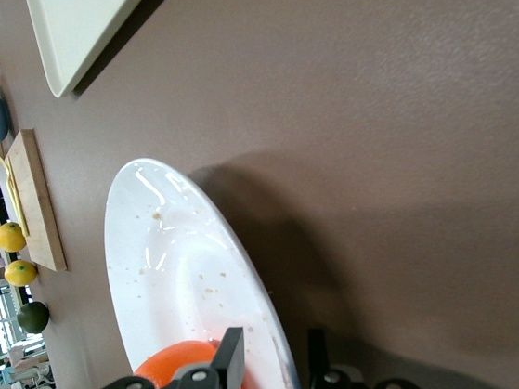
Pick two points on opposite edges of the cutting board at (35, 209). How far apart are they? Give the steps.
True size ≈ 23.7 cm
Edge pixels: (17, 136), (50, 268)
Apparent size = √((50 − 17)² + (268 − 136)²) = 136 px
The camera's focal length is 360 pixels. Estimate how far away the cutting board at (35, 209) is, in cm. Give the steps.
Distance = focal length × true size ÷ apparent size = 360 × 23.7 ÷ 136 = 62.7 cm
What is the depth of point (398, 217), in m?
0.126
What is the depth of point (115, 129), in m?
0.306
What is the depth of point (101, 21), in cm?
27.4
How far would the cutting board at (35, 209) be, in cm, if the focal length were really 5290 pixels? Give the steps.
Distance = focal length × true size ÷ apparent size = 5290 × 23.7 ÷ 136 = 921.9 cm
